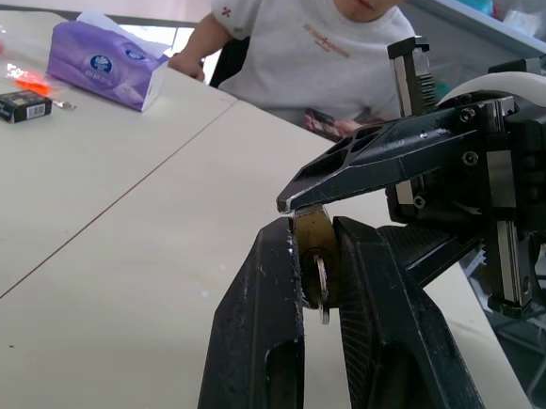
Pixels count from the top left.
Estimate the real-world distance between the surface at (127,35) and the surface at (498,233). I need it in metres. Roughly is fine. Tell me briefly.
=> Looks like 0.52 meters.
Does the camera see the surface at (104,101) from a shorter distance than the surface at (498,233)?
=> No.
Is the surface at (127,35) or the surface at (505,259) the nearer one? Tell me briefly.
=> Closer: the surface at (505,259)
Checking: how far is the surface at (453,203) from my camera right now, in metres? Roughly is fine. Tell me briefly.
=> Its depth is about 0.13 meters.
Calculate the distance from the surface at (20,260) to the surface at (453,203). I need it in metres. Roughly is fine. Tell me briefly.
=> Around 0.24 meters, point to point.
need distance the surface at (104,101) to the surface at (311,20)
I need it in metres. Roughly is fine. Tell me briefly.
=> I'd say 0.53 meters.
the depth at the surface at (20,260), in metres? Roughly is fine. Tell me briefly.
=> Maybe 0.23 meters.
